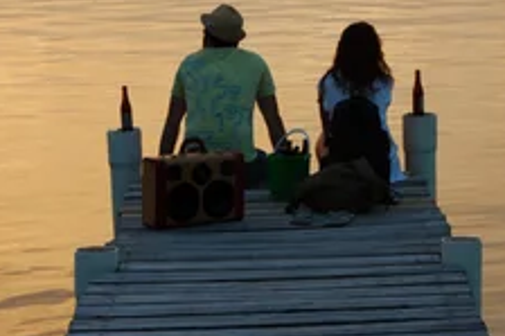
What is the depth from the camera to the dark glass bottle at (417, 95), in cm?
1467.2
